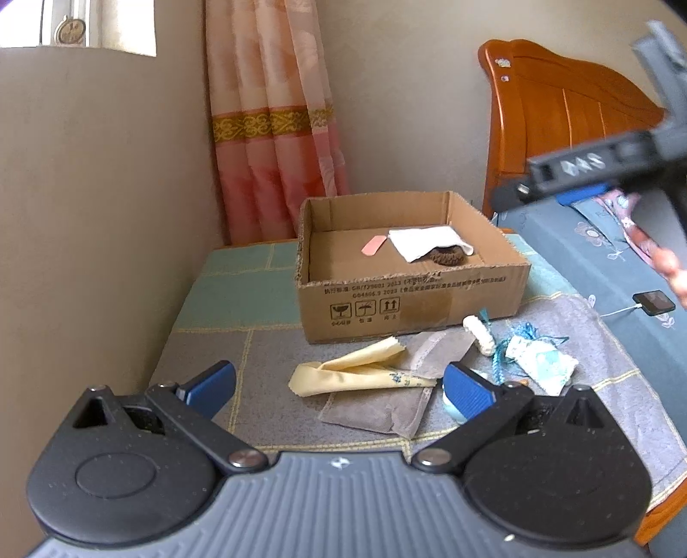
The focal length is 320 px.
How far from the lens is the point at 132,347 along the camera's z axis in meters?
0.289

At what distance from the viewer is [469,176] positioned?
3.872 feet

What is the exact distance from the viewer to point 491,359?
0.298 metres

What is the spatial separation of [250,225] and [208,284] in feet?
1.150

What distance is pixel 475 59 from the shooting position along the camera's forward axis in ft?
2.947

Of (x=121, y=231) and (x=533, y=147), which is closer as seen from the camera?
(x=121, y=231)

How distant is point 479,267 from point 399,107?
0.956 metres

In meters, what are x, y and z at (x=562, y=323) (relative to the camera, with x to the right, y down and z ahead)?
(0.272, 0.043, 0.322)

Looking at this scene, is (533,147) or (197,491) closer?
(197,491)

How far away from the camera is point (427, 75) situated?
0.942 m

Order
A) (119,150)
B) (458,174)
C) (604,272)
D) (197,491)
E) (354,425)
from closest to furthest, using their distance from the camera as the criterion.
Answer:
(197,491) < (354,425) < (119,150) < (604,272) < (458,174)

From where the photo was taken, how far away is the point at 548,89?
0.866 metres

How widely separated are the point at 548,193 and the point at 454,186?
118.3 centimetres

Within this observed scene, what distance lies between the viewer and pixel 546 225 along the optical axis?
817 mm

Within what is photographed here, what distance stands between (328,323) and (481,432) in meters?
0.252

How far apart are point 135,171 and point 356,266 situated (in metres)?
0.319

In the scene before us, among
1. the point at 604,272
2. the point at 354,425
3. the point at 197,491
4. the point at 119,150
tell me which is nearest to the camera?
the point at 197,491

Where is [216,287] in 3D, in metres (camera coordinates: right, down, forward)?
(-0.175, -0.001, 0.430)

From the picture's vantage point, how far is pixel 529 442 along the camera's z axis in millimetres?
58

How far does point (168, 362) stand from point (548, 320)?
451 mm

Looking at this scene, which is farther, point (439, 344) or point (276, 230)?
point (276, 230)

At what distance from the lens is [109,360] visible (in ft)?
0.803

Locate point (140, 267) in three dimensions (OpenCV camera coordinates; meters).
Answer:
(-0.242, -0.026, 0.333)
